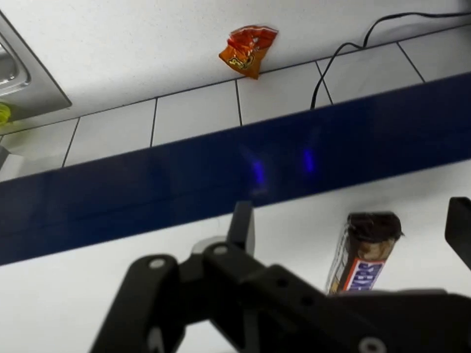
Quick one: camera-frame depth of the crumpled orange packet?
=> Maybe 80.0 centimetres.
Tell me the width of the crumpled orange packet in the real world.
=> Roughly 9.3 centimetres.
